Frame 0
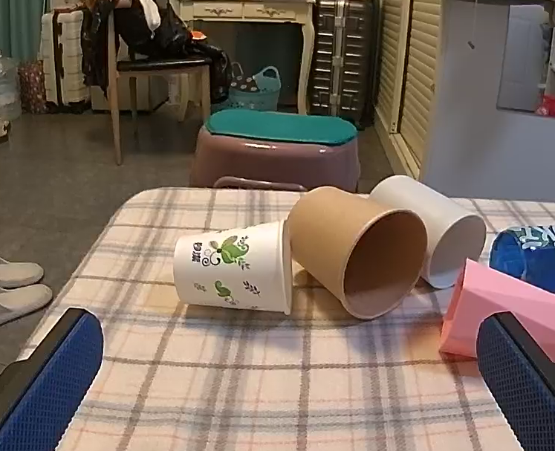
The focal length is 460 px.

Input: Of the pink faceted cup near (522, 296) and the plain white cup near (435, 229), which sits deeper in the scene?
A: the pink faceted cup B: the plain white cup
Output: B
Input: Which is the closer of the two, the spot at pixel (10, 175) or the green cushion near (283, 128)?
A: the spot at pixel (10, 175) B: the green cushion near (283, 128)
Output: B
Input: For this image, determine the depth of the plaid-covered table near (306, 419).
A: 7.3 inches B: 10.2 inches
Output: B
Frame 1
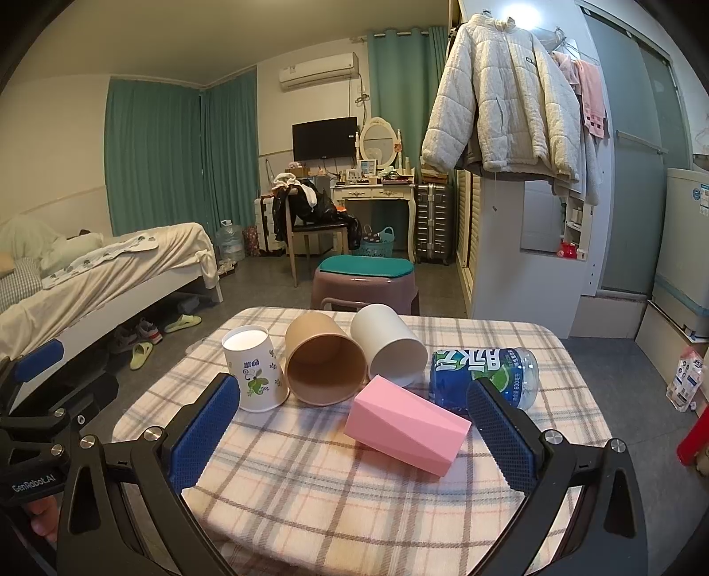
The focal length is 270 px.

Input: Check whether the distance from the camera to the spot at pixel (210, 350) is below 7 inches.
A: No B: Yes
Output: A
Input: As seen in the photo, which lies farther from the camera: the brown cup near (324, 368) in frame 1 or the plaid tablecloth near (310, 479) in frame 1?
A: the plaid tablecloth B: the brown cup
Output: B
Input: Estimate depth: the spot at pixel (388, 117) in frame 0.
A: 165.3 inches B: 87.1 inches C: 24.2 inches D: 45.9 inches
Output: B
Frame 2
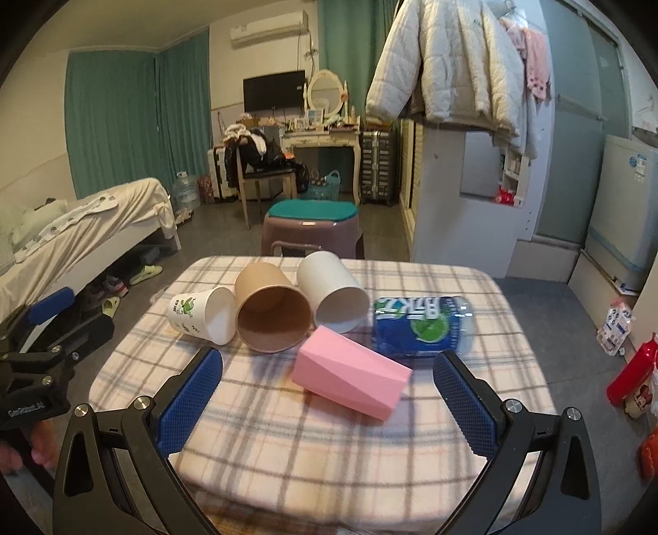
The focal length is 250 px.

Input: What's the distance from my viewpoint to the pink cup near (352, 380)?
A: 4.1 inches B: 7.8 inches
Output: B
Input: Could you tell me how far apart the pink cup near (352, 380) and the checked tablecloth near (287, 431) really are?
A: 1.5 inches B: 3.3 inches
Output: B
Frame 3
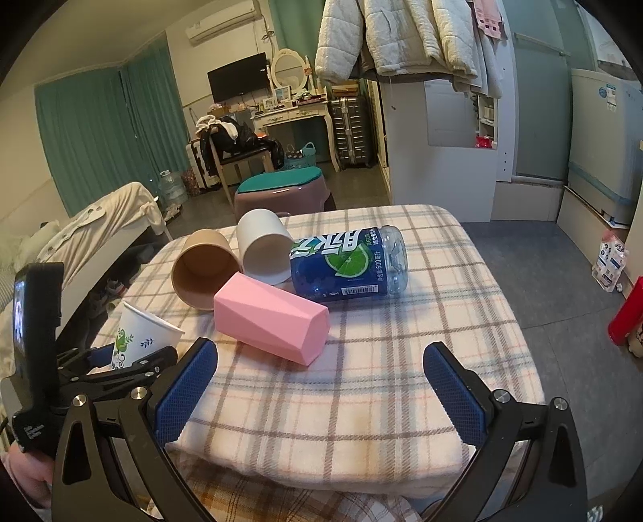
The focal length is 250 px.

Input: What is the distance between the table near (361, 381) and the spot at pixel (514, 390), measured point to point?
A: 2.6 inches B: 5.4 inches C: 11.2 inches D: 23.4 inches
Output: B
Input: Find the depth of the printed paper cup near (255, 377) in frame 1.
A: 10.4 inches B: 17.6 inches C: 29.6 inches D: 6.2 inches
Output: A
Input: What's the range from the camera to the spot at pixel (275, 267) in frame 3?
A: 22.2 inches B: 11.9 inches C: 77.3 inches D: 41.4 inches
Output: B
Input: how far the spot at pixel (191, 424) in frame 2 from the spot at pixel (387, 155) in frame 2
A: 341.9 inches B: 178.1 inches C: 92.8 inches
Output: C
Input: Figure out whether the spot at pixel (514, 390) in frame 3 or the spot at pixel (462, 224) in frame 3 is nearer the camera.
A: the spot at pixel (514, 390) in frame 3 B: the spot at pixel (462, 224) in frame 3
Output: A
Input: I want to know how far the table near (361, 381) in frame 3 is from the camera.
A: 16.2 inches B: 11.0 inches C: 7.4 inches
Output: C
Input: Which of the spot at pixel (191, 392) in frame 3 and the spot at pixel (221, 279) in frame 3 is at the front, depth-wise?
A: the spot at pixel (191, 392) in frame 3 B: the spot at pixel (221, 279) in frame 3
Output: A
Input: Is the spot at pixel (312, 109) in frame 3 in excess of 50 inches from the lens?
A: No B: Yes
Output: B
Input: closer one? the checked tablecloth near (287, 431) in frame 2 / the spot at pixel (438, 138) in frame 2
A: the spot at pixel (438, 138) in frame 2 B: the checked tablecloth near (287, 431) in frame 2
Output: B
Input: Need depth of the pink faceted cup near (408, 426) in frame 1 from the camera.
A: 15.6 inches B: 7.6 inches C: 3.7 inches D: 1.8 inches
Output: B
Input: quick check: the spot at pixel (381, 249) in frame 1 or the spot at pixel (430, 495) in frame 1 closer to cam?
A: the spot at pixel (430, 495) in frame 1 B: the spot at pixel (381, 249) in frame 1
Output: A
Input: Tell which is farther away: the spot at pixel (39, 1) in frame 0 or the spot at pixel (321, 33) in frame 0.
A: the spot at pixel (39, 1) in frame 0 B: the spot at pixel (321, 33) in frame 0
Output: A
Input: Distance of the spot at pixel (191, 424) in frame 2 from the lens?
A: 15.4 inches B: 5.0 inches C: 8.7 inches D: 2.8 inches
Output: D
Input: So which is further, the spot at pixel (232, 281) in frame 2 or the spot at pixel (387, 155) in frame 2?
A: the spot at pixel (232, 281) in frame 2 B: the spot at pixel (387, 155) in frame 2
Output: B
